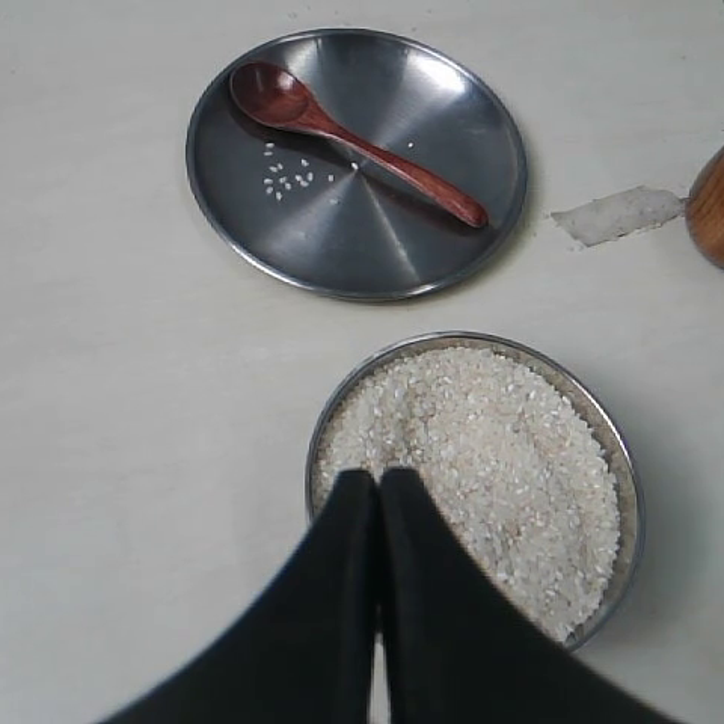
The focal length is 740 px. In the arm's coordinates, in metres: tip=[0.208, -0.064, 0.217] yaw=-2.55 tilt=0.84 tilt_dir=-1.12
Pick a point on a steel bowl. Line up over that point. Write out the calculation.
Steel bowl: pixel (557, 376)
Going straight down, the gripper lands at: (283, 639)
Gap right in the image ~ 0.112 m
Gap up in the image ~ 0.107 m
Image right, in the arm's axes = (cos(yaw), sin(yaw)) = (cos(-2.55), sin(-2.55)) = (-0.830, -0.558)
Image up, in the arm's axes = (-sin(yaw), cos(yaw)) = (0.558, -0.830)
Move = gap right * image right + gap up * image up = 0.112 * (-0.830, -0.558) + 0.107 * (0.558, -0.830) = (-0.033, -0.151) m
Goal = tip + move = (0.208, -0.064) + (-0.033, -0.151) = (0.175, -0.215) m
Length of the move = sqrt((-0.033)**2 + (-0.151)**2) = 0.155 m
Lined up before moving (within 0.02 m)? 0.155 >= 0.02, so no
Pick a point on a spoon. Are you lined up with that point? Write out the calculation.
Spoon: pixel (269, 94)
Going straight down, the gripper lands at: (283, 639)
Gap right in the image ~ -0.028 m
Gap up in the image ~ 0.307 m
Image right, in the arm's axes = (cos(yaw), sin(yaw)) = (cos(-2.55), sin(-2.55)) = (-0.830, -0.558)
Image up, in the arm's axes = (-sin(yaw), cos(yaw)) = (0.558, -0.830)
Move = gap right * image right + gap up * image up = -0.028 * (-0.830, -0.558) + 0.307 * (0.558, -0.830) = (0.195, -0.239) m
Goal = tip + move = (0.208, -0.064) + (0.195, -0.239) = (0.403, -0.303) m
Length of the move = sqrt(0.195**2 + (-0.239)**2) = 0.308 m
Lined up (within 0.02 m)? 0.308 >= 0.02, so no
